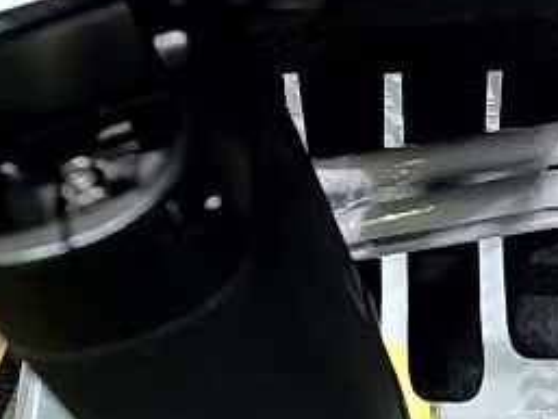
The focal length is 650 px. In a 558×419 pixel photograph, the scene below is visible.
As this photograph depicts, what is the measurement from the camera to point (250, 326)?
62 millimetres

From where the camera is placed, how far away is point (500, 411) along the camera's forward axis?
1.351ft

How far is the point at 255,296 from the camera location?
6.1cm

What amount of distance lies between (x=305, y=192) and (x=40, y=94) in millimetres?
24

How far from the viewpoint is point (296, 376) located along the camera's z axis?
67mm

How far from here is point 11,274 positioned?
0.184 ft

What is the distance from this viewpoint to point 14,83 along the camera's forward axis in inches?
2.37

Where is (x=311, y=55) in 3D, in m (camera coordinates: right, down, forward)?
(0.004, -0.018, 0.082)

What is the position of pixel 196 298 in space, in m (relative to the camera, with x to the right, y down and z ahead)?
(-0.007, 0.008, 0.059)

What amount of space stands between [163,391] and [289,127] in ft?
0.09

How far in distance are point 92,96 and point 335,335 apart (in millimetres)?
32

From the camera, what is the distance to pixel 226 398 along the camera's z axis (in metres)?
0.07

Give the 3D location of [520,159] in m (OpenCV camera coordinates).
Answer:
(0.039, -0.008, 0.103)

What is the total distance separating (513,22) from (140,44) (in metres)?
0.04

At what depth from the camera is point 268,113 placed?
63 millimetres

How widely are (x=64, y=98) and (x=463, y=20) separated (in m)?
0.04

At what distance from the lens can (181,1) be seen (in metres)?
0.06
